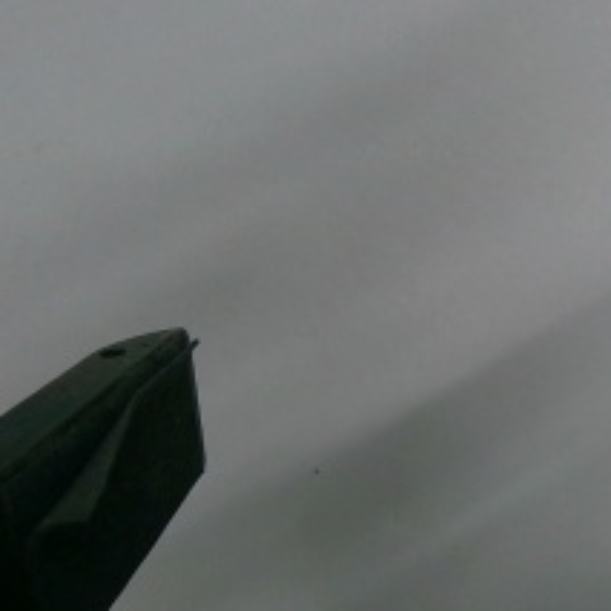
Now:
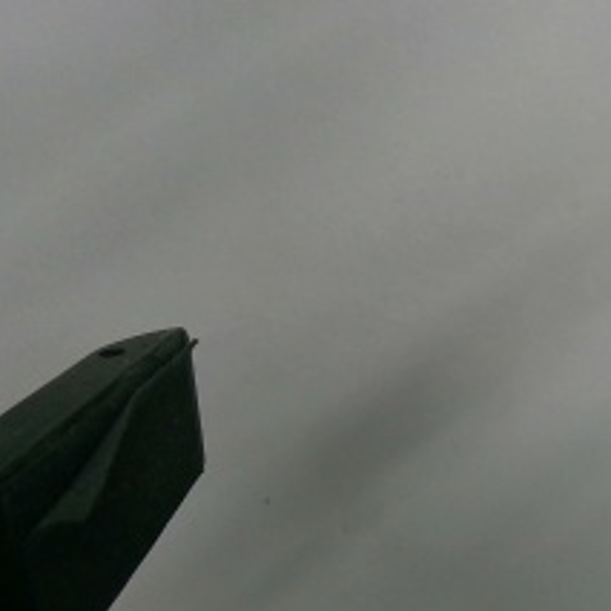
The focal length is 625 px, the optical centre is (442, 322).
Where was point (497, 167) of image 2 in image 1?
[602, 143]
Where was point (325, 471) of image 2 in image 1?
[385, 443]
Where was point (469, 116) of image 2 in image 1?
[576, 90]
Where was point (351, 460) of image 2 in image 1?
[415, 435]
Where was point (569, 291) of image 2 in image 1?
out of view
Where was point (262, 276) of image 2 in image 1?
[346, 226]
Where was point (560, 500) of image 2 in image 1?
out of view
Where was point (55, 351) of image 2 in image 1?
[127, 277]
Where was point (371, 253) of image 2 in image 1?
[461, 216]
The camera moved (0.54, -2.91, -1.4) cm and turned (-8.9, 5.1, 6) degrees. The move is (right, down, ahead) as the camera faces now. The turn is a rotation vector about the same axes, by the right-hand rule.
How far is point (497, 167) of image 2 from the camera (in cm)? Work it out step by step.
Match in image 1: (602, 143)
Lens distortion: small
With the camera's turn undone = (602, 143) rotated by (8.9, -5.1, -6) degrees = (526, 23)
Parallax in y = 23 - 167 = -144 px
Pixels from centre = 23 - 322 = -299 px
Depth = (focal length × move down - pixels from centre × move ahead) / parallax = (625 × (-2.91) - (-299) × (-1.4)) / (-144) = (-1818.75 - 418.6) / (-144) = -2237.35 / (-144) = 15.5 cm
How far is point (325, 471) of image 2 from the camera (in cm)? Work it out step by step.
Match in image 1: (385, 443)
Lens distortion: small
With the camera's turn undone = (385, 443) rotated by (8.9, -5.1, -6) degrees = (338, 353)
Parallax in y = 353 - 471 = -118 px
Pixels from centre = 353 - 322 = 31 px
Depth = (focal length × move down - pixels from centre × move ahead) / parallax = (625 × (-2.91) - 31 × (-1.4)) / (-118) = (-1818.75 - (-43.4)) / (-118) = -1775.35 / (-118) = 15.0 cm
